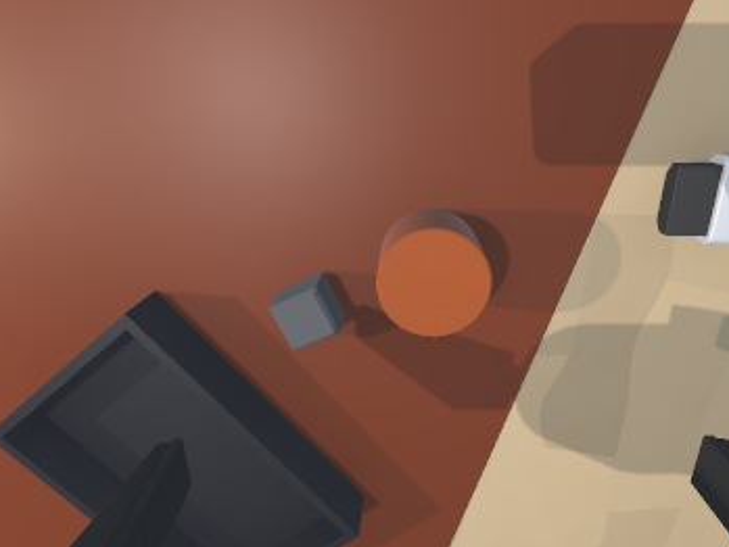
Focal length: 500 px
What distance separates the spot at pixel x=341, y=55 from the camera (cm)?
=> Approx. 15.6 cm.
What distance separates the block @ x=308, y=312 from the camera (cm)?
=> Approx. 16.6 cm.
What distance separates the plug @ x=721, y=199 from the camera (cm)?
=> Approx. 15.1 cm.
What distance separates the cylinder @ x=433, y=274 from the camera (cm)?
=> Approx. 14.6 cm.
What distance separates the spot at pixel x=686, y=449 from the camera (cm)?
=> Approx. 19.3 cm.
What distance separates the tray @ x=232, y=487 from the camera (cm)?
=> Approx. 21.1 cm.
